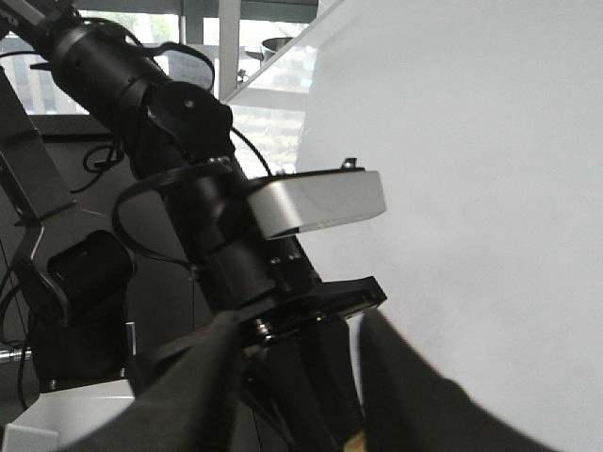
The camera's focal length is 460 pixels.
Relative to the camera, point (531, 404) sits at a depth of 31 centimeters.
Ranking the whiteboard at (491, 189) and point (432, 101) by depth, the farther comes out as point (432, 101).
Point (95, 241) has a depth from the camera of 46 centimeters.
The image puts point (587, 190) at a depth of 37 centimeters.
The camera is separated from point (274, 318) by 25 centimeters.
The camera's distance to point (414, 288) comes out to 42 centimeters.
